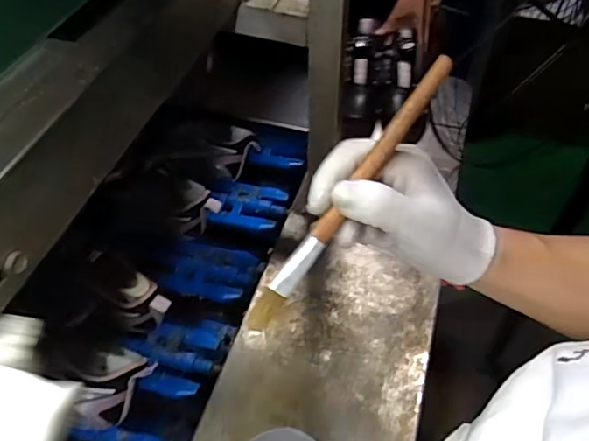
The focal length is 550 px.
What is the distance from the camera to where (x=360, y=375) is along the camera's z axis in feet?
2.14

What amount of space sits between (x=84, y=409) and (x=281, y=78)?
62.8 centimetres

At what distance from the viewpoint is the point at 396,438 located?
0.60 m

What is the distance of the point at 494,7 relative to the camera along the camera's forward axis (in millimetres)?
968

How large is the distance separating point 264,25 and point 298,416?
45.1 centimetres

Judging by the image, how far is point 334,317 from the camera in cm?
70.7

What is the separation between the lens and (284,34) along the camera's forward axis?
64.0 centimetres

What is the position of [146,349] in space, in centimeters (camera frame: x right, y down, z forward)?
(-18.7, 16.5, 72.0)

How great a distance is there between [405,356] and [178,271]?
350mm

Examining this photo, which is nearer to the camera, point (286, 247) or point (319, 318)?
point (319, 318)

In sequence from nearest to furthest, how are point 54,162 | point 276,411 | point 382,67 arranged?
1. point 54,162
2. point 276,411
3. point 382,67

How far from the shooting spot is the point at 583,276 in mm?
354

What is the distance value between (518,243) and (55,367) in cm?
53.0

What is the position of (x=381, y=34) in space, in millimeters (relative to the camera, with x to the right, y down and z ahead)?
(152, -325, 935)

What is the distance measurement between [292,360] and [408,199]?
0.41 m

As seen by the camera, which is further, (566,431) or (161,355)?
(161,355)

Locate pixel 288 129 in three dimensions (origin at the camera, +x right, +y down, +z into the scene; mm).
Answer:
(-9, -162, 966)

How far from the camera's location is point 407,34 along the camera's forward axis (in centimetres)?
93.9

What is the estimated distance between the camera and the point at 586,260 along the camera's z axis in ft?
1.19

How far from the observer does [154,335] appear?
2.440ft

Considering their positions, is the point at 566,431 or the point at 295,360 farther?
the point at 295,360

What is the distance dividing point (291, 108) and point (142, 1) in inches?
20.94

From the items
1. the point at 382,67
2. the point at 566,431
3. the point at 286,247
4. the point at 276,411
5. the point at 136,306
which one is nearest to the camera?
the point at 566,431
